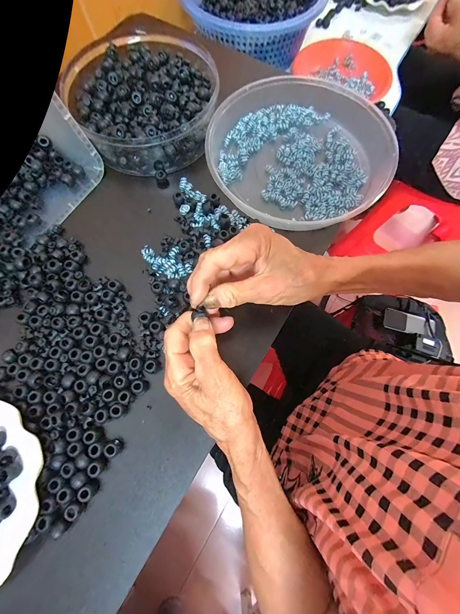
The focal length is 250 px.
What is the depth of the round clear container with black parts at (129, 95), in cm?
34.3
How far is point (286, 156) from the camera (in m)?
0.309
